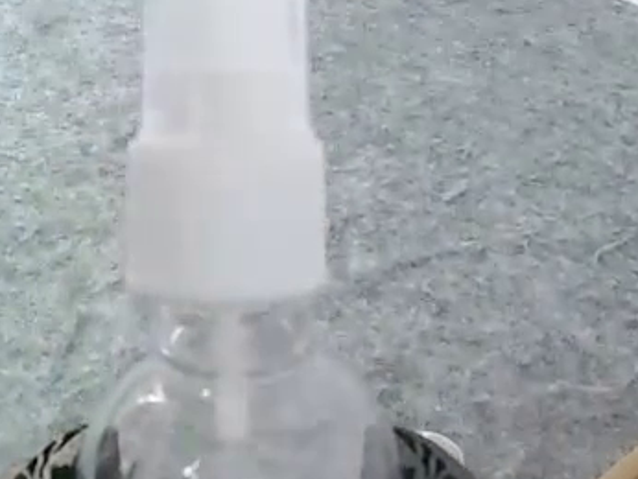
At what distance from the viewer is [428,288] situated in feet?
0.98

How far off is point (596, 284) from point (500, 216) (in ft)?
0.15

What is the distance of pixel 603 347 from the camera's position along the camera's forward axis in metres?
0.28

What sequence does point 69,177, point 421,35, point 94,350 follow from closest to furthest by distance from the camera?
point 94,350 → point 69,177 → point 421,35

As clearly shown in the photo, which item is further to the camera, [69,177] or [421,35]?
[421,35]

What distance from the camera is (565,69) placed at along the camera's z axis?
400 mm

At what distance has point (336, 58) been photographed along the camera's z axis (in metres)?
0.40

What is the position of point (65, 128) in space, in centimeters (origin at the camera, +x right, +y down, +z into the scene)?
(-11.0, -4.8, 35.7)

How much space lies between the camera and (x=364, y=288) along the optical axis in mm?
298

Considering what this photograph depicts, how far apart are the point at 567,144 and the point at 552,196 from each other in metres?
0.04

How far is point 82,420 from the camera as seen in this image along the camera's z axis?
25.5 centimetres

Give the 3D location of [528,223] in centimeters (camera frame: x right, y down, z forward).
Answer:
(8.0, -0.6, 32.5)

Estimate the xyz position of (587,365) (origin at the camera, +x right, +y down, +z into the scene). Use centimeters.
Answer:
(8.8, 4.2, 27.8)

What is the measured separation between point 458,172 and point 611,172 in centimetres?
6.2

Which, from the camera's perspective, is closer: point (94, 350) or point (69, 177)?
point (94, 350)

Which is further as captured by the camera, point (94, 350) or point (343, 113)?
point (343, 113)

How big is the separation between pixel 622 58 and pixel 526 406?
21.3 centimetres

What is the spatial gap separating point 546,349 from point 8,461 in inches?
6.96

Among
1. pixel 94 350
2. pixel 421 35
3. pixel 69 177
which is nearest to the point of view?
pixel 94 350

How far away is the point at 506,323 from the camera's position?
0.29m

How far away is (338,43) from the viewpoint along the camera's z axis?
1.342ft

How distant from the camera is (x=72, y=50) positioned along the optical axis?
0.40 m

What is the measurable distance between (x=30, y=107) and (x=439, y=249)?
0.19 meters
